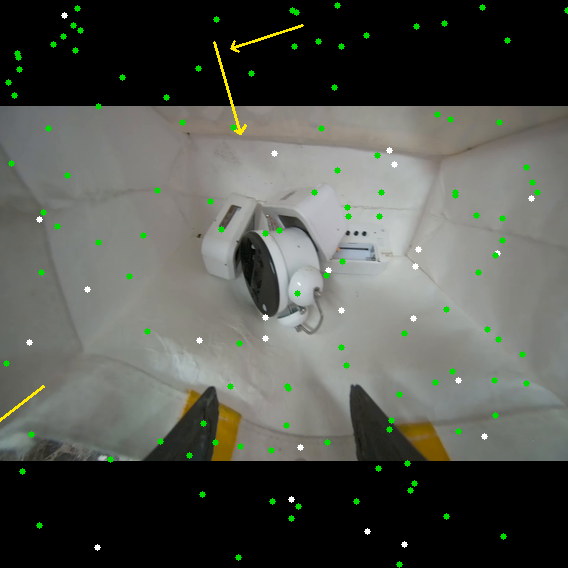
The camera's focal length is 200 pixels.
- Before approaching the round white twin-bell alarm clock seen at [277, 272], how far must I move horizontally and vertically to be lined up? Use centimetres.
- 0.5 centimeters to the left, then 3.0 centimeters up.
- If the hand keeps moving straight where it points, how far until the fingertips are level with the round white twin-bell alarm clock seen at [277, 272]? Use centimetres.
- 7.2 centimeters.
